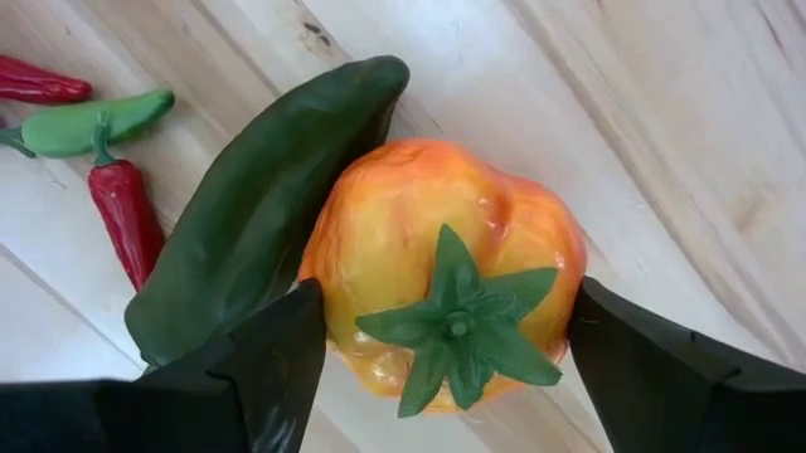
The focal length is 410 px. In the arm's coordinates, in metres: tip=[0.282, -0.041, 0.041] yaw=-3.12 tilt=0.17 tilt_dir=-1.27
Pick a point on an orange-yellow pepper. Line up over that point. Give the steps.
Orange-yellow pepper: pixel (428, 252)
Where the gripper would land: (450, 298)
Gap right in the image ~ -0.007 m
Gap up in the image ~ 0.017 m
Image right, in the arm's axes = (cos(yaw), sin(yaw)) = (cos(-3.12), sin(-3.12)) = (-1.000, -0.022)
Image up, in the arm's axes = (-sin(yaw), cos(yaw)) = (0.022, -1.000)
Move = gap right * image right + gap up * image up = -0.007 * (-1.000, -0.022) + 0.017 * (0.022, -1.000) = (0.007, -0.017) m
Goal = tip + move = (0.282, -0.041) + (0.007, -0.017) = (0.289, -0.058) m
Length of the move = sqrt(0.007**2 + (-0.017)**2) = 0.018 m
Lined up already (within 0.02 m)? 0.018 < 0.02, so yes
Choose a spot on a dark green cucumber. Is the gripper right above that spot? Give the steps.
Dark green cucumber: pixel (252, 227)
Where the gripper would land: (450, 298)
Gap right in the image ~ -0.062 m
Gap up in the image ~ 0.014 m
Image right, in the arm's axes = (cos(yaw), sin(yaw)) = (cos(-3.12), sin(-3.12)) = (-1.000, -0.022)
Image up, in the arm's axes = (-sin(yaw), cos(yaw)) = (0.022, -1.000)
Move = gap right * image right + gap up * image up = -0.062 * (-1.000, -0.022) + 0.014 * (0.022, -1.000) = (0.062, -0.013) m
Goal = tip + move = (0.282, -0.041) + (0.062, -0.013) = (0.344, -0.054) m
Length of the move = sqrt(0.062**2 + (-0.013)**2) = 0.063 m
Lined up (within 0.02 m)? 0.063 >= 0.02, so no
